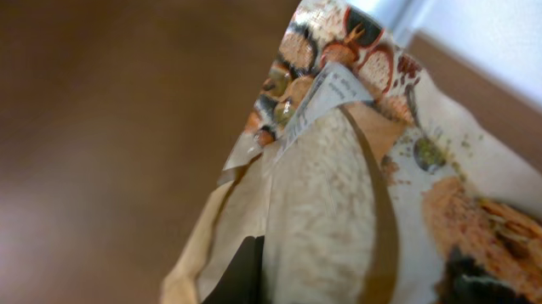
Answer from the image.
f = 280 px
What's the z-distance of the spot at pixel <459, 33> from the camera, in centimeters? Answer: 34.3 centimeters.
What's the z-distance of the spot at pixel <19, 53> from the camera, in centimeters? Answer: 31.8 centimeters.
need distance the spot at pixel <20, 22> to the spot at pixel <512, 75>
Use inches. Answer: 24.1 inches.
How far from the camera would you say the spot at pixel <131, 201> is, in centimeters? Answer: 29.7 centimeters.
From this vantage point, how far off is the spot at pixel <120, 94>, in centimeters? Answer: 31.8 centimeters.
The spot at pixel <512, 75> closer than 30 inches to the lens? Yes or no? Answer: Yes.
